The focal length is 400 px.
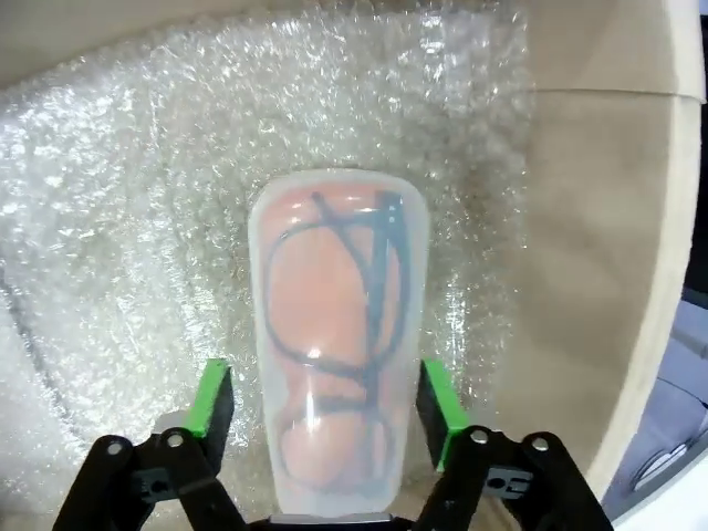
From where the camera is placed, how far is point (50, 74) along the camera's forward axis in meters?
0.097

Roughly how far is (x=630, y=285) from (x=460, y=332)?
0.081 m

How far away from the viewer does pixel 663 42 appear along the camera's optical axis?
0.209 ft

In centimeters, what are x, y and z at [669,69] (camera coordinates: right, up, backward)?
(7.6, 4.9, -6.5)

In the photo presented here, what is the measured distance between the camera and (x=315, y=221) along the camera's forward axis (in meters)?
0.125

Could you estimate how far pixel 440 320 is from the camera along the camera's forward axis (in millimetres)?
165

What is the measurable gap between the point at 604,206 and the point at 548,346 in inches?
2.31

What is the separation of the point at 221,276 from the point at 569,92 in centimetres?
13.7

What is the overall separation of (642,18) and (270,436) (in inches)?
7.67

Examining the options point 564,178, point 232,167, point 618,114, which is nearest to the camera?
point 618,114

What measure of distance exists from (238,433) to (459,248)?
0.439ft

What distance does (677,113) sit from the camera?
0.069m

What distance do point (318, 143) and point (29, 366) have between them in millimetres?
171

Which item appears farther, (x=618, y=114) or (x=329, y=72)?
(x=329, y=72)

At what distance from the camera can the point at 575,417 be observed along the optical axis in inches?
4.91

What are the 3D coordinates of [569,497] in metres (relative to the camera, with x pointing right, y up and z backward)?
(0.049, -0.051, -0.072)

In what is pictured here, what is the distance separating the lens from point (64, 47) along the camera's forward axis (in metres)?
0.086

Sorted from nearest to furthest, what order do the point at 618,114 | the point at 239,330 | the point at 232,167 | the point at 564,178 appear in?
the point at 618,114, the point at 564,178, the point at 232,167, the point at 239,330

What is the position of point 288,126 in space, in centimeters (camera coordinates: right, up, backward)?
(-2.4, 5.2, -13.5)

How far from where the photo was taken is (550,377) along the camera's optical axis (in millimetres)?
136

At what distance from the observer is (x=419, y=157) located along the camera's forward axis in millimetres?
140

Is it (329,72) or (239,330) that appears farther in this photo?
(239,330)

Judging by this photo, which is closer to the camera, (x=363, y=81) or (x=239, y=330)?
(x=363, y=81)
